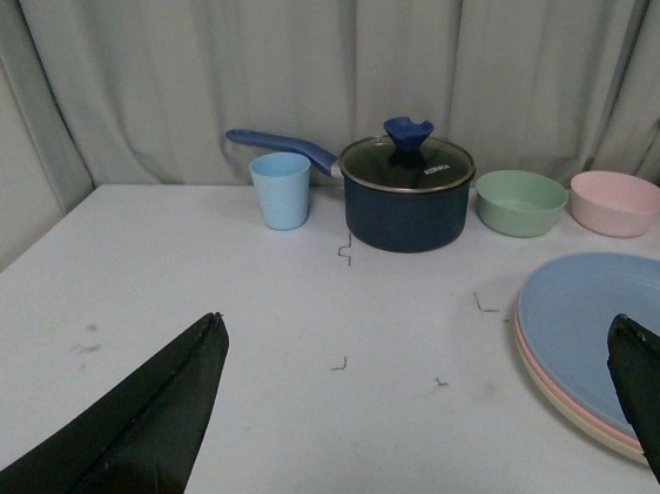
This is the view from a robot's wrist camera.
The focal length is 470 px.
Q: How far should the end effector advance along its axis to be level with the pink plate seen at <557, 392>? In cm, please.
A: About 16.8 centimetres
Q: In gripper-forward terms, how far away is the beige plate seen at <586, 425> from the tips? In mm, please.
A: About 141 millimetres
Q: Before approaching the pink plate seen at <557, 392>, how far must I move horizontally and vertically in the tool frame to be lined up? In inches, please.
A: Right: 5.5 inches, down: 8.9 inches
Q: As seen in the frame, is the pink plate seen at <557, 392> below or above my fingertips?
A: Below
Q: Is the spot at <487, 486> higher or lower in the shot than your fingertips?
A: Lower
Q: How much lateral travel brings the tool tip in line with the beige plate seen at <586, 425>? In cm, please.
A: Right: 15.3 centimetres
